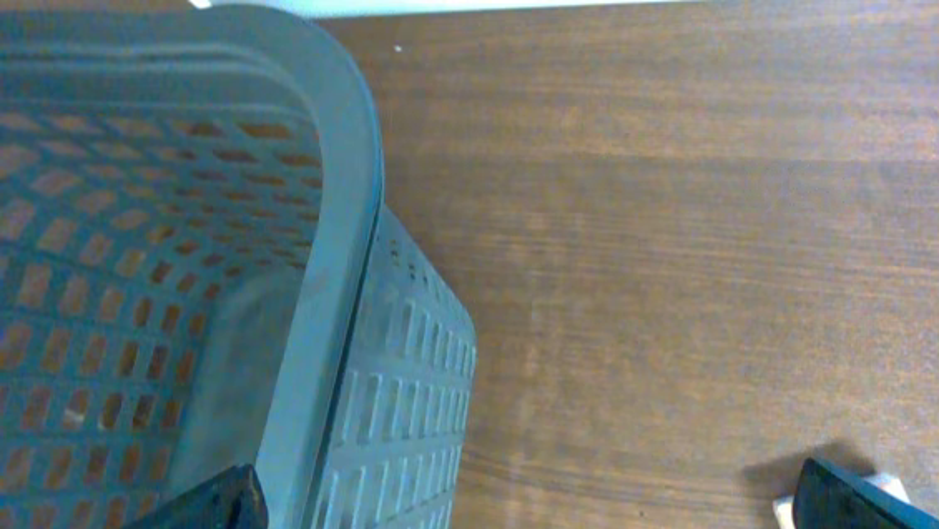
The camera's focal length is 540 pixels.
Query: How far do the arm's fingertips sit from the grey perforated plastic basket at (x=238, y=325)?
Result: 0.435 m
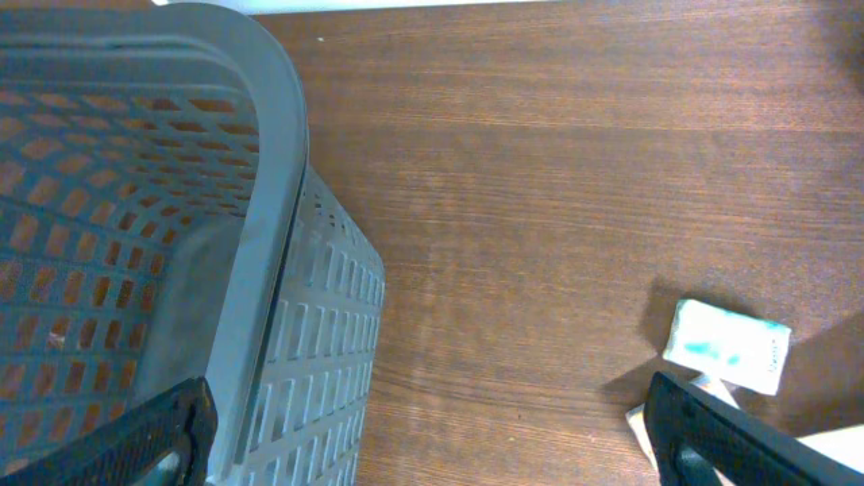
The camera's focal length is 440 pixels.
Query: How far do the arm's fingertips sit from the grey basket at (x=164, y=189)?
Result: 0.378 m
